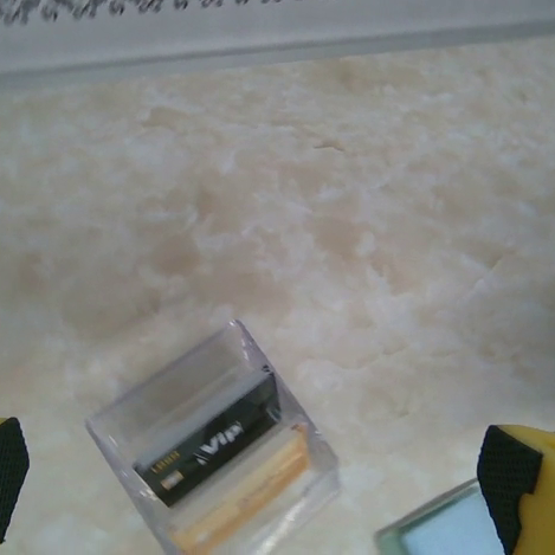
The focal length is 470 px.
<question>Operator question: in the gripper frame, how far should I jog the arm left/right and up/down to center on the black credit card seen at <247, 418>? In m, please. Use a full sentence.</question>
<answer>To line the gripper up with the black credit card seen at <247, 418> in its own frame, it should move 0.002 m left and 0.120 m down.</answer>
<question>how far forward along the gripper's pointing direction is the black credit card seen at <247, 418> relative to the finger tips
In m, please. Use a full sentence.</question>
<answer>In the gripper's forward direction, the gap from the tips to the black credit card seen at <247, 418> measures 0.136 m.</answer>
